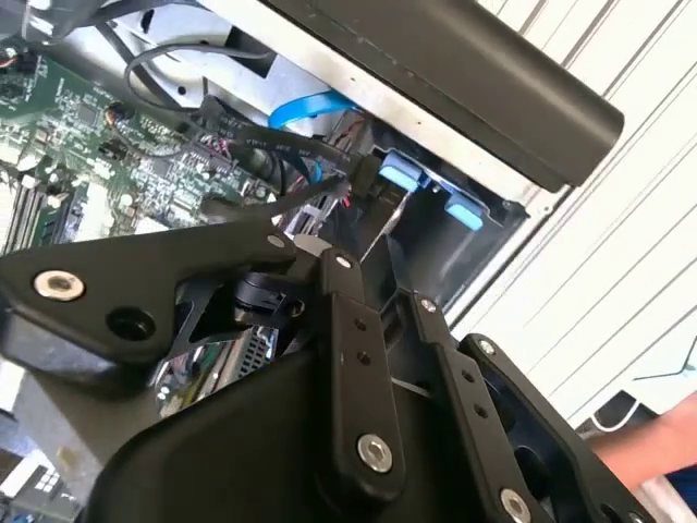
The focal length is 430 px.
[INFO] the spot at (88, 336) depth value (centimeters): 6
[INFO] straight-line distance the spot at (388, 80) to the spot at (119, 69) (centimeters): 24
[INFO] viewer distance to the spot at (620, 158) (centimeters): 32
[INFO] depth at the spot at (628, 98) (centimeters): 30
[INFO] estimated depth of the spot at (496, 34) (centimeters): 15
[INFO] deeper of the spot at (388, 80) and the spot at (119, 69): spot at (119, 69)
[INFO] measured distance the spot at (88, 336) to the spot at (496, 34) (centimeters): 15
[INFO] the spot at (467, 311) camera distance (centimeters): 20
